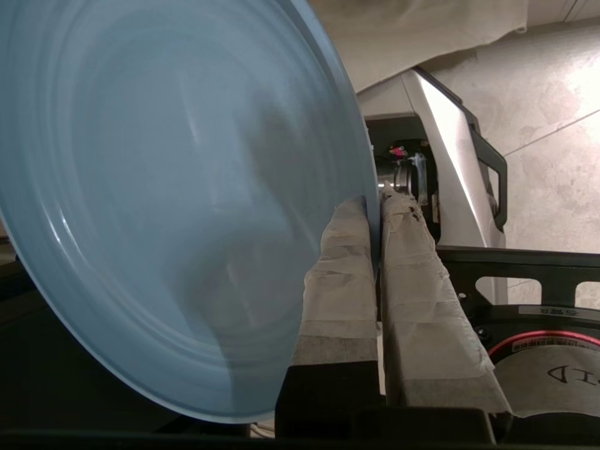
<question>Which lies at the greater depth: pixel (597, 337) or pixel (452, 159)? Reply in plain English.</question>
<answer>In this photo, of pixel (597, 337) and pixel (452, 159), the more distant one is pixel (452, 159).</answer>
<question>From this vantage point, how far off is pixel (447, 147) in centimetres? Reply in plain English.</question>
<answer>In this image, the depth of pixel (447, 147) is roughly 78.0 centimetres.</answer>
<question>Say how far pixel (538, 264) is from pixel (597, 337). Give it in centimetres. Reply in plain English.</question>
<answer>Pixel (538, 264) and pixel (597, 337) sit about 4.3 centimetres from each other.</answer>
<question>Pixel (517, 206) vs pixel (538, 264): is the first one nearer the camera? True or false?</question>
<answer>False</answer>
